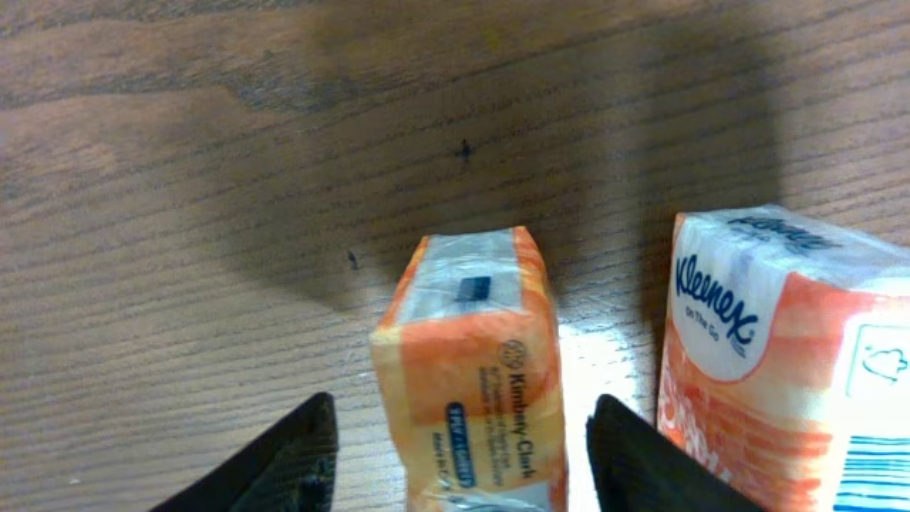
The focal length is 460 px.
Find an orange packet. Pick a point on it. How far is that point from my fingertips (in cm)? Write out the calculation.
Where the fingertips would meet: pixel (454, 420), depth ≈ 9.5 cm
Orange packet: pixel (462, 340), depth ≈ 6.1 cm
Forward = object depth - fingertip depth = 6.1 - 9.5 = -3.4 cm
Right of the fingertips ≈ 0.1 cm
Down from the fingertips ≈ -2.3 cm
Straight-line distance = √(forward² + right² + down²) = √((-3.4)² + 0.1² + (-2.3)²) = 4.1 cm
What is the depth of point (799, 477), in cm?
6.5
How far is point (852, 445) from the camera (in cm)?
6.1
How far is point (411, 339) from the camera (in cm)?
6.1
